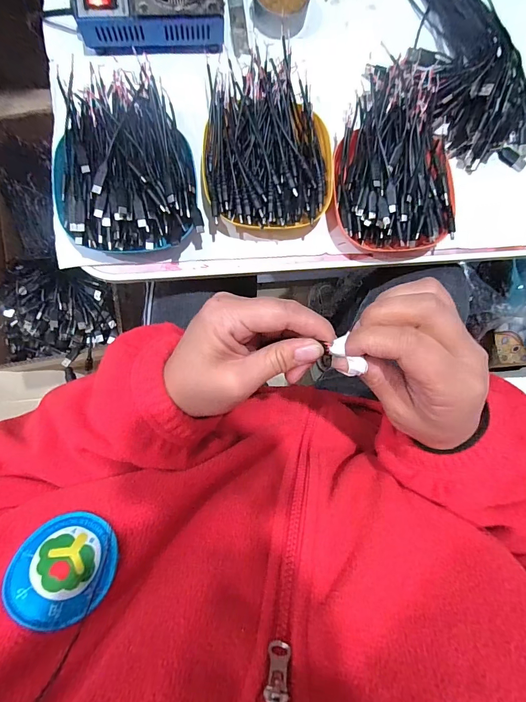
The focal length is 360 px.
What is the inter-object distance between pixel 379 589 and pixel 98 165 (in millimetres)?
409

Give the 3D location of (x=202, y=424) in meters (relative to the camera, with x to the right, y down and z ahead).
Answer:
(-0.042, 0.051, 0.249)

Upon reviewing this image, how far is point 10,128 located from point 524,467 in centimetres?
91.0

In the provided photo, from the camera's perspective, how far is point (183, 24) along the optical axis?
1.261 feet

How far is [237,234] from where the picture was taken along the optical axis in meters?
0.401

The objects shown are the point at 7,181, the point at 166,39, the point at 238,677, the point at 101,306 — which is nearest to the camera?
the point at 238,677

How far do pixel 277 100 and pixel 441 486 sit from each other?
38.3cm

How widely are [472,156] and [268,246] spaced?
0.267 meters

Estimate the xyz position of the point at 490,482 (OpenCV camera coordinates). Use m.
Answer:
(0.152, 0.088, 0.240)

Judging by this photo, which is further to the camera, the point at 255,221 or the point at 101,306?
the point at 101,306

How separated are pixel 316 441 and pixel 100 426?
0.175m

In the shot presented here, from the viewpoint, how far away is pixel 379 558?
0.221 m

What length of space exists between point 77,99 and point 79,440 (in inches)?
12.96

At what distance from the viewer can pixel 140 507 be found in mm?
212

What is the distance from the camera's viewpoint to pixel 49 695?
155mm

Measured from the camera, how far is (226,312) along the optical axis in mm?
212

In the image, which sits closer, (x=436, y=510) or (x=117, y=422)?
(x=117, y=422)

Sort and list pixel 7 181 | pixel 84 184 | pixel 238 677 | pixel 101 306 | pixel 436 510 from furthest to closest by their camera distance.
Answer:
1. pixel 7 181
2. pixel 101 306
3. pixel 84 184
4. pixel 436 510
5. pixel 238 677

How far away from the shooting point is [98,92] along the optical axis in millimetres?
350

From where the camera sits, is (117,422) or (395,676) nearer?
(395,676)

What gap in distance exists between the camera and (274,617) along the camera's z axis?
0.187 metres

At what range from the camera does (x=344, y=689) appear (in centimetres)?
16.0

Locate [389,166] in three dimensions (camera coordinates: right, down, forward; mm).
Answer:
(130, -190, 368)
